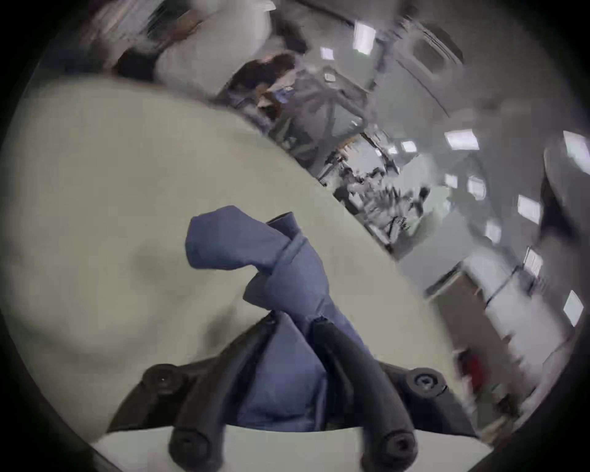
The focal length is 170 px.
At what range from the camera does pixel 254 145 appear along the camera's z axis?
0.663m

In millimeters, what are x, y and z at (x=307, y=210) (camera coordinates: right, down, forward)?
(36, -78, 512)

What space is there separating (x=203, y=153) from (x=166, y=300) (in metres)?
0.338

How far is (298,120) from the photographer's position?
853 mm

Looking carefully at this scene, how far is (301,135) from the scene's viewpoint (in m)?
0.916

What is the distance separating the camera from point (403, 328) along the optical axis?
14.80 inches

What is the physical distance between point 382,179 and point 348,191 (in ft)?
2.552

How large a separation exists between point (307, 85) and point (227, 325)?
40.74 inches

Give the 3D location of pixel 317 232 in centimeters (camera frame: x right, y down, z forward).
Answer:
(5.7, -1.1, 44.3)

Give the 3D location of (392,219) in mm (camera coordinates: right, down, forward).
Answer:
(1757, -307, 2841)

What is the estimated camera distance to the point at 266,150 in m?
0.734

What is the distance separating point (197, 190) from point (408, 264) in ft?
11.396

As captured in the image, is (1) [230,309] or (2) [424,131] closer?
(1) [230,309]

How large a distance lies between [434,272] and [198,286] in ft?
12.429

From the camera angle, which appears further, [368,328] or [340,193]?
[340,193]

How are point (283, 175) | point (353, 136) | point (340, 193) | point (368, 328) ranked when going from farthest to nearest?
point (340, 193) → point (353, 136) → point (283, 175) → point (368, 328)

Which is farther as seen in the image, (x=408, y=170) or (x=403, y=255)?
(x=408, y=170)

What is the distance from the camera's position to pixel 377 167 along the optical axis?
3.201 metres

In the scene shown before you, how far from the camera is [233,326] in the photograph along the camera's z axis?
144 millimetres

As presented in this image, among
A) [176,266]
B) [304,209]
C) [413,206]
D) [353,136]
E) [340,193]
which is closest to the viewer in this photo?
[176,266]

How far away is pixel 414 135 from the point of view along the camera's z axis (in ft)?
17.525

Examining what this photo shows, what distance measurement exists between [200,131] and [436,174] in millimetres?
6551

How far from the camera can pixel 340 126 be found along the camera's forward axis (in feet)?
2.595
